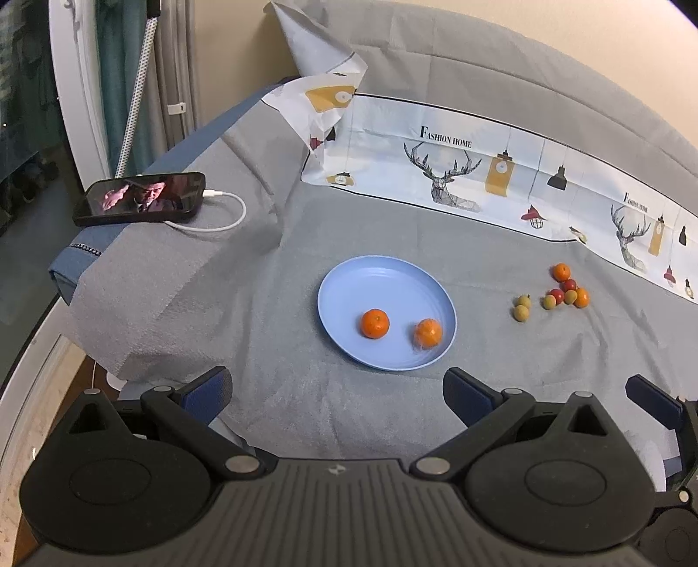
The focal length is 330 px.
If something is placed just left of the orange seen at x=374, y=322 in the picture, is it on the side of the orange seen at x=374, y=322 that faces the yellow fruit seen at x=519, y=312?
No.
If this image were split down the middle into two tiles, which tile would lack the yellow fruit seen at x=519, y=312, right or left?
Left.
